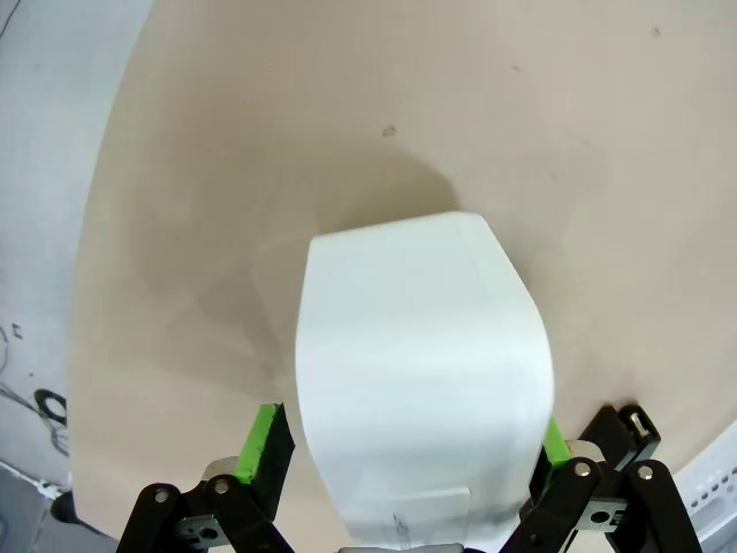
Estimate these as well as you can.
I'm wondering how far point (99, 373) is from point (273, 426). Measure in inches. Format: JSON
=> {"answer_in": 3.8}
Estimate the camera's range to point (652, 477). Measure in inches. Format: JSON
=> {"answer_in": 3.0}
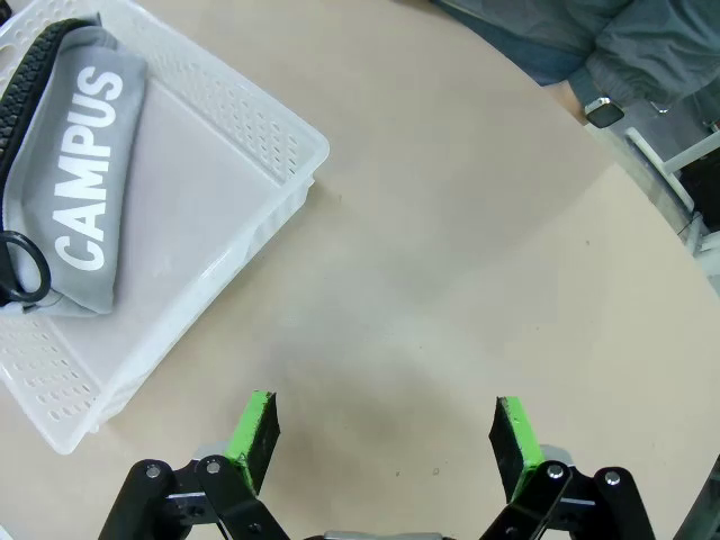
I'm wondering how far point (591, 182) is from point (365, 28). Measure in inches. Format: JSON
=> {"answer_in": 9.2}
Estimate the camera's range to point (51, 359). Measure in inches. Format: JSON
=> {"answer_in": 8.1}
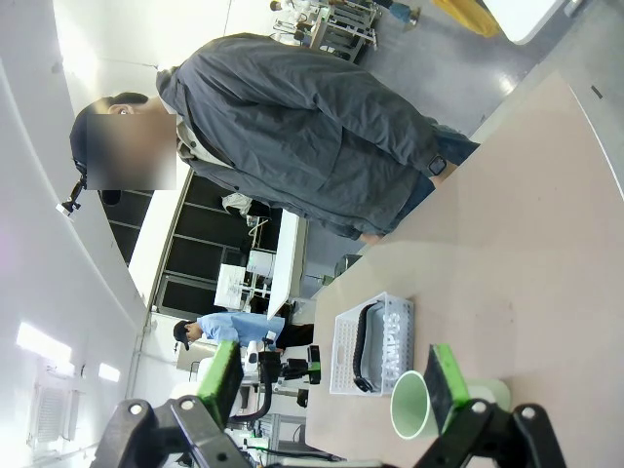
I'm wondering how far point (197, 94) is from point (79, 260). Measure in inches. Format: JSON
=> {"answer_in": 113.9}
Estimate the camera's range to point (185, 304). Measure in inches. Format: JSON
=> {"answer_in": 225.9}
